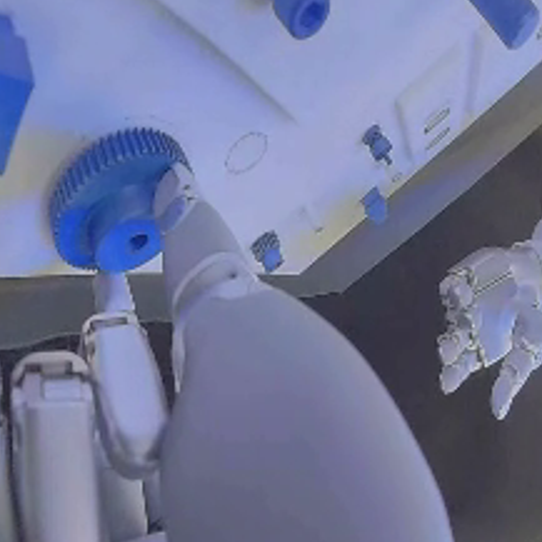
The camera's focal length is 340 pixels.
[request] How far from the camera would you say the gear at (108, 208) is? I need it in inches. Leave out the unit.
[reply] 4.2
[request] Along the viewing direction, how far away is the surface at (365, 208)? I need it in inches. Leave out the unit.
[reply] 12.6
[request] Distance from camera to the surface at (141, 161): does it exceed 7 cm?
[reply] yes
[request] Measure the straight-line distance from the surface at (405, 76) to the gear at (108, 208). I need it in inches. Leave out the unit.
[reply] 6.9
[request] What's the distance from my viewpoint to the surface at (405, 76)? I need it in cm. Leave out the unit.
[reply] 18.6
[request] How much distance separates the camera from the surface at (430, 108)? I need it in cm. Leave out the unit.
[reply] 21.9
